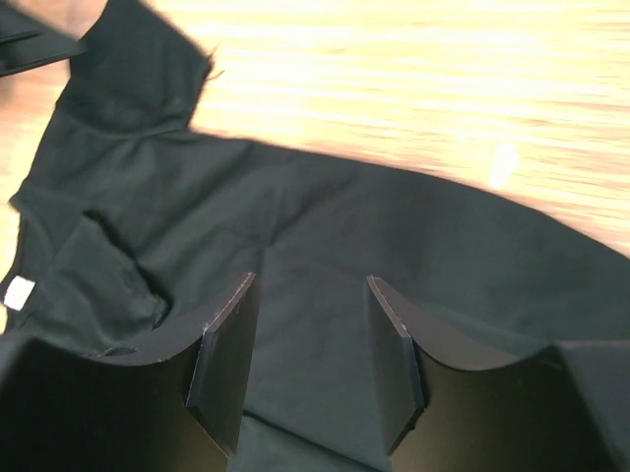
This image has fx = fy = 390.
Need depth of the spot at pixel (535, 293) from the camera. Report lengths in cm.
25.2

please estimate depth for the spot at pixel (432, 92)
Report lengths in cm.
27.3

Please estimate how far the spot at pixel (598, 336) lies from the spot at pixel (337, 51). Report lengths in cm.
26.9

